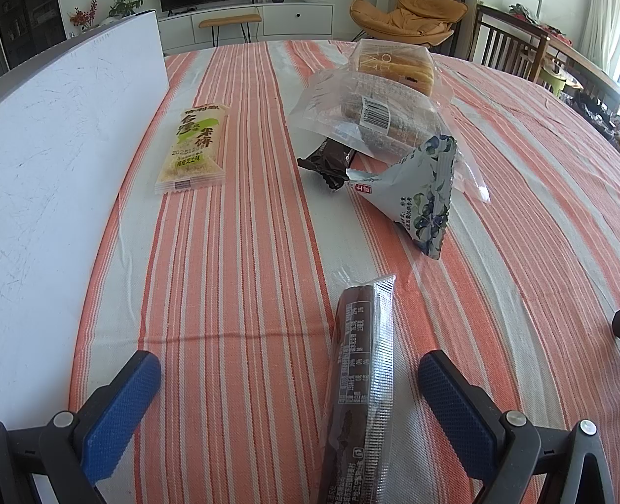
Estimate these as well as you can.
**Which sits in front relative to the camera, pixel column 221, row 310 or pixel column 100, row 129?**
pixel column 221, row 310

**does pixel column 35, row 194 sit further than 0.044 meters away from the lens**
yes

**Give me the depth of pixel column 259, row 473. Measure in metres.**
about 0.085 meters

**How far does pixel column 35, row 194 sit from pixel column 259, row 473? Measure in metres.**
about 0.143 meters

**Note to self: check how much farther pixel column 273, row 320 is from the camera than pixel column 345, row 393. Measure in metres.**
about 0.031 meters

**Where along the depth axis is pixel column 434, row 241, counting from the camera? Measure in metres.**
about 0.141 meters

